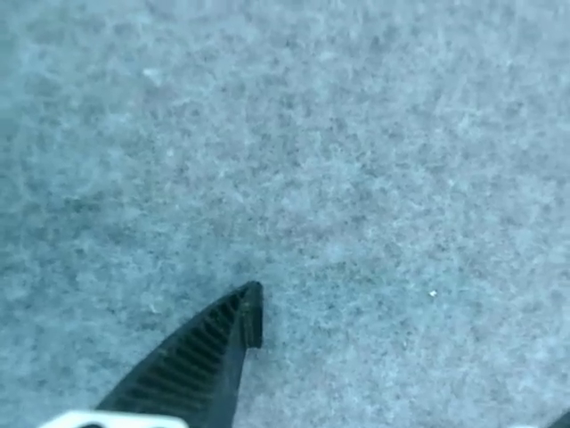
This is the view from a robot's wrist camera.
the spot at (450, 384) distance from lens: 124 millimeters.
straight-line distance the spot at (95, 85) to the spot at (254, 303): 71 millimeters.
